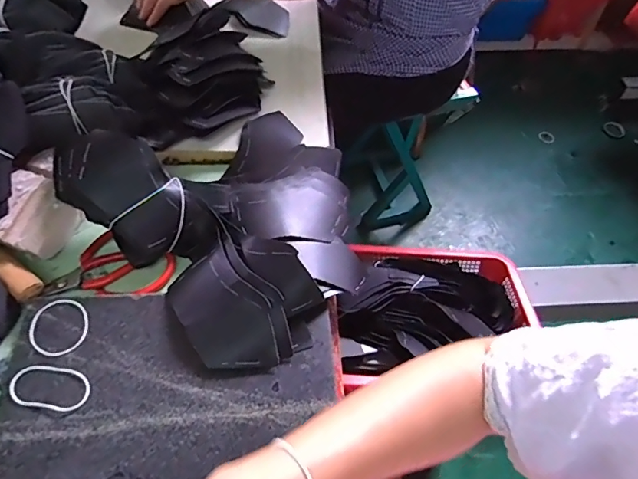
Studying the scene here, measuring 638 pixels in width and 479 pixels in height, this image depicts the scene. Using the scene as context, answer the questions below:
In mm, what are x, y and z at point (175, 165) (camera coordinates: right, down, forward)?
(-192, -100, 610)

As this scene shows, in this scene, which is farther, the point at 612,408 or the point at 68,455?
the point at 68,455

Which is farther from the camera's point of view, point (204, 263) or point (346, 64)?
point (346, 64)

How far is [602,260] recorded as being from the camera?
1.49 meters

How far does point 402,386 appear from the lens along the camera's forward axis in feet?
0.98

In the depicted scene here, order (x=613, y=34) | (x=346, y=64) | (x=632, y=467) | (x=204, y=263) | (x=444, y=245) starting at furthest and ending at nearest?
(x=613, y=34) → (x=444, y=245) → (x=346, y=64) → (x=204, y=263) → (x=632, y=467)

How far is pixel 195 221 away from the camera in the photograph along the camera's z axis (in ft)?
1.67

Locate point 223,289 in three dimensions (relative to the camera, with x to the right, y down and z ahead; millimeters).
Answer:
(-94, 49, 447)

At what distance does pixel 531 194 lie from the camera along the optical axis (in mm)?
1653

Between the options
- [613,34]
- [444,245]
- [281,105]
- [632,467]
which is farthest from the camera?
[613,34]

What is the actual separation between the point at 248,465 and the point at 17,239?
1.197 ft

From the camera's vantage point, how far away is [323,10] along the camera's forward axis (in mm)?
1085

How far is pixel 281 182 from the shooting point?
0.54 m

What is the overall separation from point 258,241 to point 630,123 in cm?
202.0

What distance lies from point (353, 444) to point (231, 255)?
24.3cm

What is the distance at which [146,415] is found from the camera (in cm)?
40.4

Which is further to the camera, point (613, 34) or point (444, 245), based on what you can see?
point (613, 34)

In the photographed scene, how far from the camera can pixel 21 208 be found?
1.563ft

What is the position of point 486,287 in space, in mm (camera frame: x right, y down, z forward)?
(299, 86, 798)

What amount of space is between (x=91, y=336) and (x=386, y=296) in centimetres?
43.2

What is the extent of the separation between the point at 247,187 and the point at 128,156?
0.432 ft

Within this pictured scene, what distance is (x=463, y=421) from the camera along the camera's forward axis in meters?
0.30

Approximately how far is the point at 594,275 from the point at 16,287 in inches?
45.32
